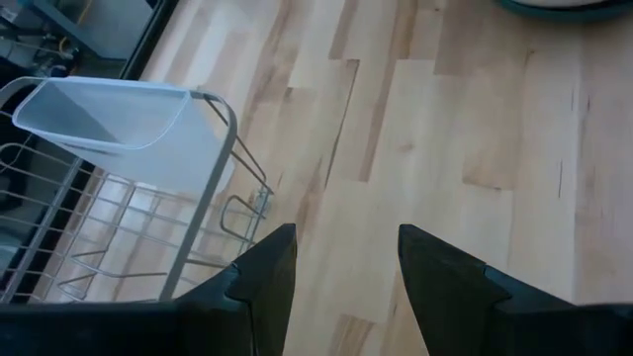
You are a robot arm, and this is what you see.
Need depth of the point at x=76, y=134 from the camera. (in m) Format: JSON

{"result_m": 0.337}

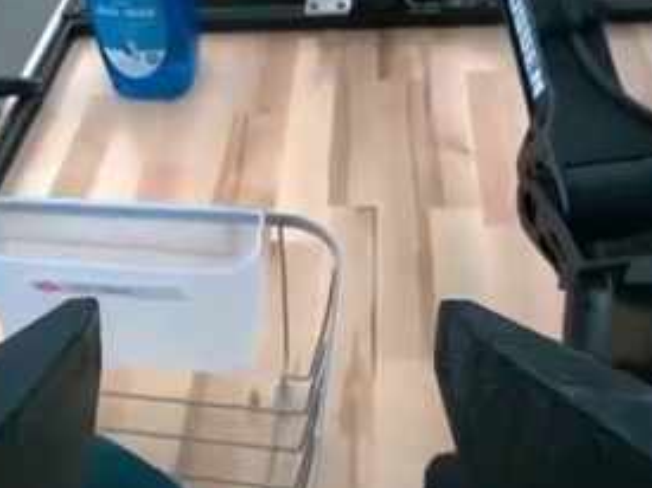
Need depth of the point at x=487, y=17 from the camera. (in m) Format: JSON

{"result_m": 0.856}

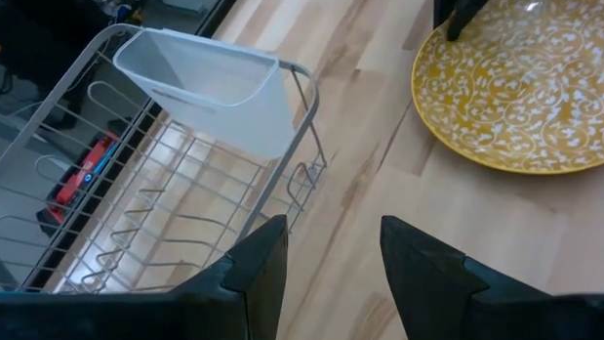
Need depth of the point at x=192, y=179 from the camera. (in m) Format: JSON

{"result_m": 0.429}

